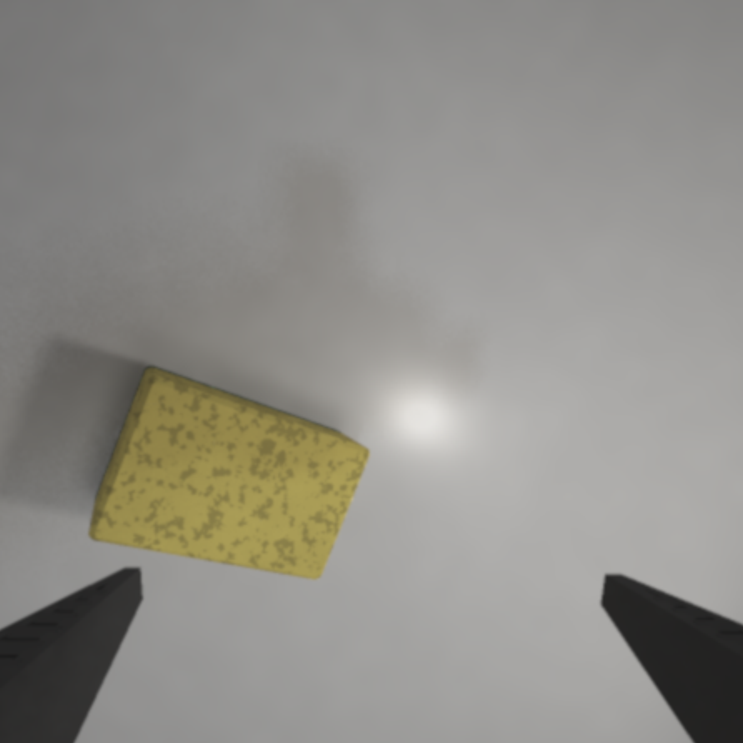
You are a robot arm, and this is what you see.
Along where the gripper points, the separation between its tips and the sponge is 7.4 centimeters.
Along where the gripper points, the separation between its tips and the point at (x=340, y=547) is 12.9 centimeters.
Along where the gripper points, the separation between its tips and the point at (x=553, y=495) is 18.7 centimeters.
Relative to my fingers, the point at (x=553, y=495) is on my right.
For the fingers to line up with the sponge, the hand should shift 4.7 centimeters to the left.
In the left-right direction, the point at (x=340, y=547) is displaced from the claw by 0.3 centimeters to the left.
